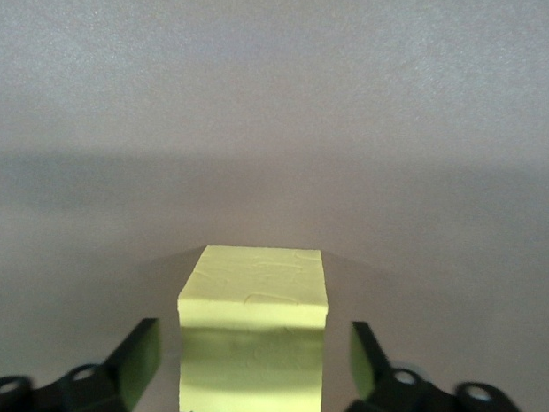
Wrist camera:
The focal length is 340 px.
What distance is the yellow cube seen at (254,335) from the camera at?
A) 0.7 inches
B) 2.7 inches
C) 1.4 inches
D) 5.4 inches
D
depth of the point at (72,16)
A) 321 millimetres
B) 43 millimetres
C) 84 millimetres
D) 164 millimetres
D
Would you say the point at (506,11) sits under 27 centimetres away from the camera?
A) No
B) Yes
B
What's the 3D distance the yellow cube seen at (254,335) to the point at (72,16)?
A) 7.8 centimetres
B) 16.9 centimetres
B
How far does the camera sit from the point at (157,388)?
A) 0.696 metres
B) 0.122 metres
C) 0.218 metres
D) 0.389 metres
C
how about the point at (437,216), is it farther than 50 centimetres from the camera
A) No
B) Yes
A
